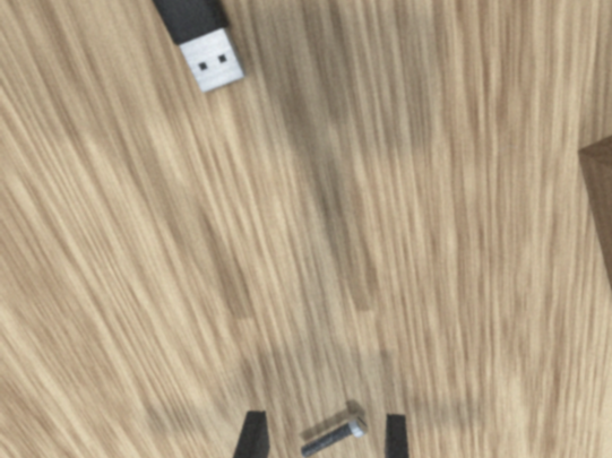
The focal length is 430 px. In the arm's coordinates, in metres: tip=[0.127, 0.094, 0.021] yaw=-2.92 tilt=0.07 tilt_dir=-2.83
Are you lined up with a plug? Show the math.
Plug: pixel (195, 23)
Spot straight below the gripper: (328, 351)
Gap right in the picture ≈ -0.029 m
Gap up in the picture ≈ 0.109 m
Picture right, in the arm's axes = (cos(yaw), sin(yaw)) = (cos(-2.92), sin(-2.92)) = (-0.976, -0.220)
Picture up, in the arm's axes = (-sin(yaw), cos(yaw)) = (0.220, -0.976)
Move = gap right × picture right + gap up × picture up = -0.029 × (-0.976, -0.220) + 0.109 × (0.220, -0.976) = (0.052, -0.100) m
Goal = tip + move = (0.127, 0.094) + (0.052, -0.100) = (0.179, -0.006) m
Distance to move = √(0.052² + (-0.100)²) = 0.113 m
Lined up (within 0.02 m)? 0.113 ≥ 0.02, so no
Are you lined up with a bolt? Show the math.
Bolt: pixel (346, 429)
Spot straight below the gripper: (328, 351)
Gap right in the picture ≈ 0.008 m
Gap up in the picture ≈ -0.035 m
Picture right, in the arm's axes = (cos(yaw), sin(yaw)) = (cos(-2.92), sin(-2.92)) = (-0.976, -0.220)
Picture up, in the arm's axes = (-sin(yaw), cos(yaw)) = (0.220, -0.976)
Move = gap right × picture right + gap up × picture up = 0.008 × (-0.976, -0.220) + (-0.035) × (0.220, -0.976) = (-0.016, 0.032) m
Goal = tip + move = (0.127, 0.094) + (-0.016, 0.032) = (0.111, 0.126) m
Distance to move = √((-0.016)² + 0.032²) = 0.036 m
Lined up (within 0.02 m)? 0.036 ≥ 0.02, so no
